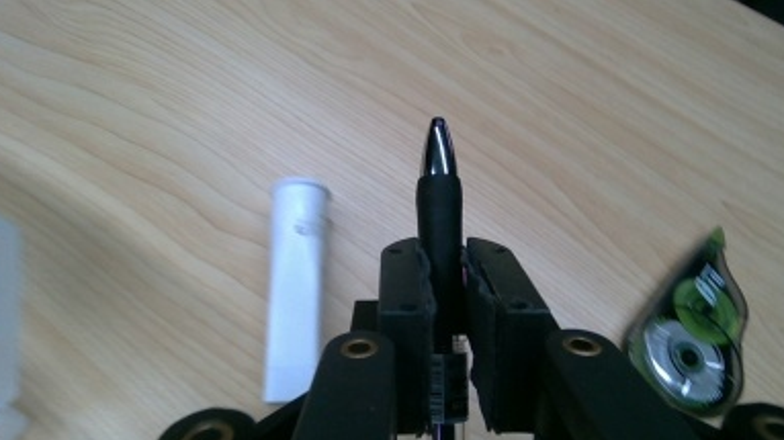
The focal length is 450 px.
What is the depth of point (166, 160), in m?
0.207
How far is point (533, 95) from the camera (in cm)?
26.0
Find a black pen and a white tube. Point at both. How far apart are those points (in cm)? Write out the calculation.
Black pen: pixel (439, 189), depth ≈ 9.5 cm
White tube: pixel (301, 195), depth ≈ 18.1 cm
Gap in the image plane ≈ 5.0 cm
Depth gap = 18.1 − 9.5 = 8.6 cm
Straight-line distance = √(gap in the image plane² + depth gap²) = √(5.0² + 8.6²) = 9.9 cm
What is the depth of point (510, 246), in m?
0.214
